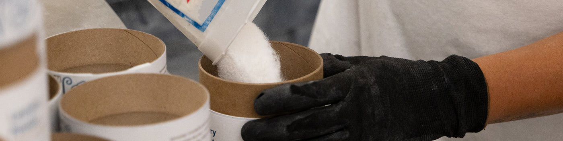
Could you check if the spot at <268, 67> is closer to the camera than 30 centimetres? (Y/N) N.
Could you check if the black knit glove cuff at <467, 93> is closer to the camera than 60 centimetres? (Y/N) Y.
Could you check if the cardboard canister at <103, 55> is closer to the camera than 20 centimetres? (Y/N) N.
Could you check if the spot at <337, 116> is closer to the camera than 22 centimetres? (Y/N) N.
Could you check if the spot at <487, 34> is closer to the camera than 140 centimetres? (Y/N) Y.
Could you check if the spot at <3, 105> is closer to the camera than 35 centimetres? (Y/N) Y.
